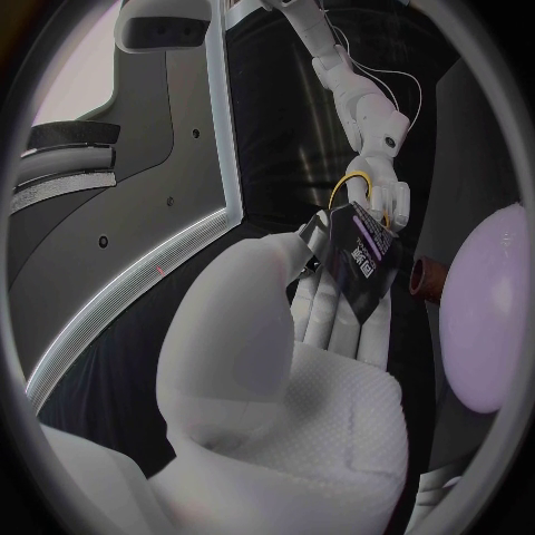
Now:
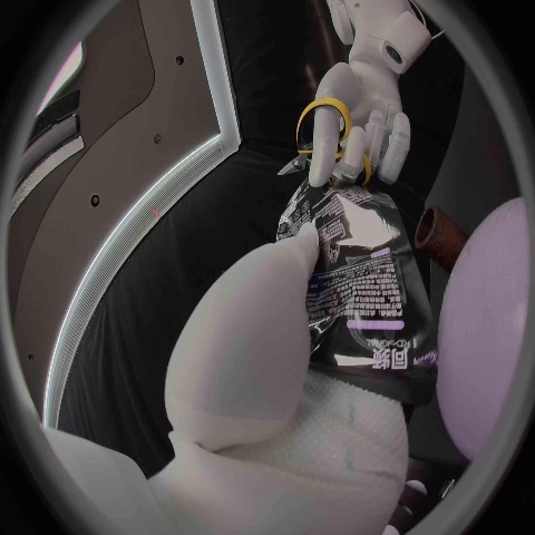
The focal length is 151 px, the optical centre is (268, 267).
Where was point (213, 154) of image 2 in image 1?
[218, 225]
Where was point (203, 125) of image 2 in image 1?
[211, 197]
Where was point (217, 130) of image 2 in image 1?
[223, 204]
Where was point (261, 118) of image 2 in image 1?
[263, 196]
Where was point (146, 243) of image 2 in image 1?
[147, 298]
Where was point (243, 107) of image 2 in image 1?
[247, 184]
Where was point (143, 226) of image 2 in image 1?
[146, 281]
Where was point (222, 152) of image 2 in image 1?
[226, 224]
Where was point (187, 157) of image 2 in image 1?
[195, 224]
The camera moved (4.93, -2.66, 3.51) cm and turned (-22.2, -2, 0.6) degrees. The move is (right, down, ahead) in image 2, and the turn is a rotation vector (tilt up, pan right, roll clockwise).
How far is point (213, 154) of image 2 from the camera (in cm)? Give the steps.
In image 1: (218, 225)
Lens distortion: too large to triangulate
Estimated depth ≈ 128.1 cm
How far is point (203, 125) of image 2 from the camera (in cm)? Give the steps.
In image 1: (211, 197)
Lens distortion: too large to triangulate
Estimated depth ≈ 106.9 cm
